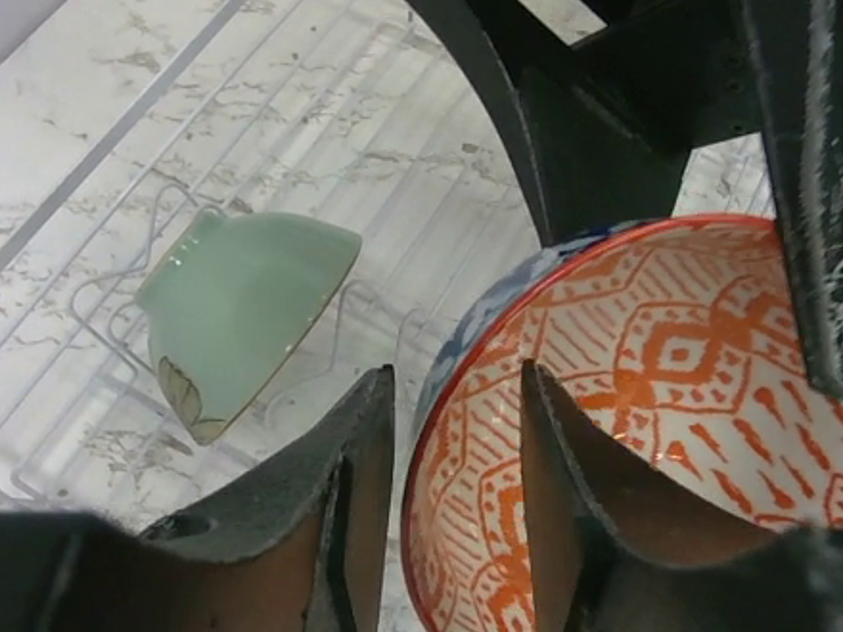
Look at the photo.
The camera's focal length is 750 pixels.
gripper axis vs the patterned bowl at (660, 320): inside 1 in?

nope

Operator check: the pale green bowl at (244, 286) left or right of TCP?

left

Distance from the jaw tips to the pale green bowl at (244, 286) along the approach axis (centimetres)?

about 11.8 cm

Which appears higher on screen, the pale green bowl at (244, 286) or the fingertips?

the pale green bowl at (244, 286)

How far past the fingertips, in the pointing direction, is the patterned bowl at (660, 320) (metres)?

about 0.027 m

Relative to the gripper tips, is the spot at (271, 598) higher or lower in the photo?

lower

